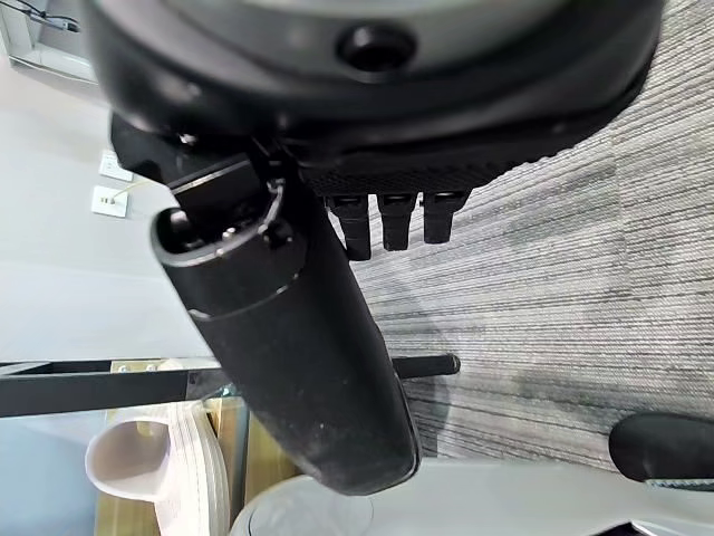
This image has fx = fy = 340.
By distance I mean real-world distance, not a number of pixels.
Straight-line distance, point (339, 132) to point (362, 421): 6 centimeters.
The distance from the camera to point (37, 66) is 81 centimeters.
Point (311, 509) has a depth from the camera of 15 centimeters.
A string stretched from point (401, 428) to point (214, 474) would measure 21 centimeters.
